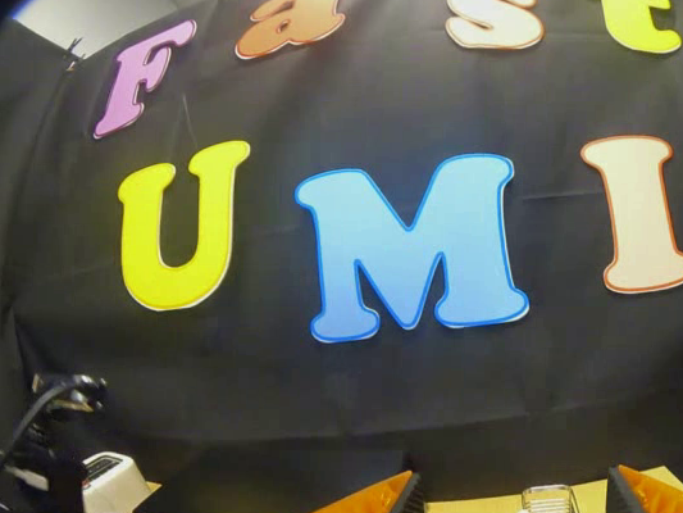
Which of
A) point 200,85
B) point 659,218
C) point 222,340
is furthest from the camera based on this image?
point 200,85

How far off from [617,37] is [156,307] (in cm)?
107.8

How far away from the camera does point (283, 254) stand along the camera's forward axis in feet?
2.254

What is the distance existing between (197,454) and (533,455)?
0.639 m

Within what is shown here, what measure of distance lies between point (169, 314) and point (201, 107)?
46.1 centimetres

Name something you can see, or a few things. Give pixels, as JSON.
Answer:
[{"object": "white box", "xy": [105, 482]}]

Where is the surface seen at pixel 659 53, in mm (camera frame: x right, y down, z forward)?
(571, -518, 559)

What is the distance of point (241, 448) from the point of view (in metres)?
0.681

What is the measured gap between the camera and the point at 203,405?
0.710m

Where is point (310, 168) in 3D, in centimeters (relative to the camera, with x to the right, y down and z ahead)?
(-6.1, -16.7, 69.3)

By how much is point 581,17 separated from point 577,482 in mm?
1045

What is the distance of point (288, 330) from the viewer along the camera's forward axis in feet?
2.204

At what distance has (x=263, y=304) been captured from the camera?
689 mm

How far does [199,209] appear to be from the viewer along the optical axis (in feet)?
2.433

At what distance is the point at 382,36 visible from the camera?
2.335 feet

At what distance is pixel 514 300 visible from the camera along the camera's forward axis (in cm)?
57.6

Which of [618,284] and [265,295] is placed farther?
[265,295]

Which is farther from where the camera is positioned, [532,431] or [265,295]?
[265,295]
